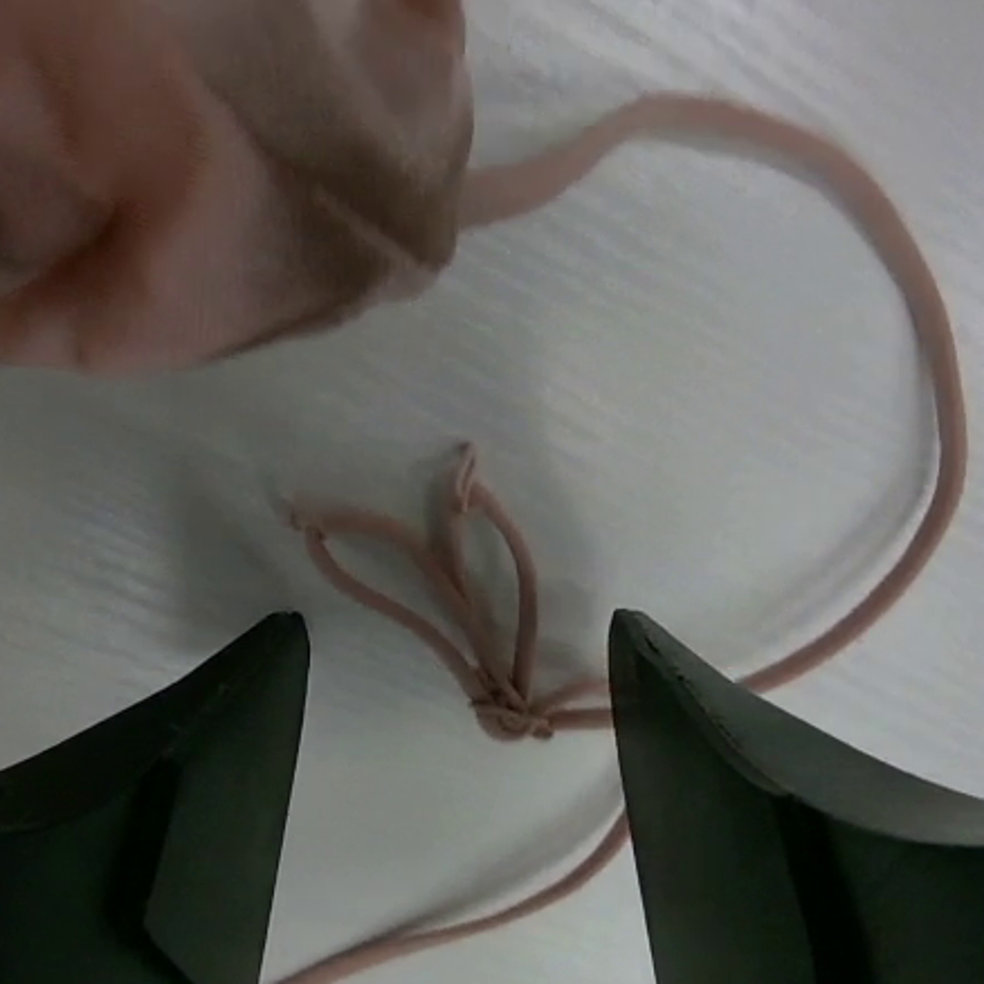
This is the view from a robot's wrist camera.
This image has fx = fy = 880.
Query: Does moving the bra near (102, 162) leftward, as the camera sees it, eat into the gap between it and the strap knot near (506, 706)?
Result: No.
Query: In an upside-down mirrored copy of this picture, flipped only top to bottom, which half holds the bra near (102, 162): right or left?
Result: Left.
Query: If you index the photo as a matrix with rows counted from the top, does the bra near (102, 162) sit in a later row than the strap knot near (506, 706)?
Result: No.
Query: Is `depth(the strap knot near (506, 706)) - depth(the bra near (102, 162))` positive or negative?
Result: Positive.
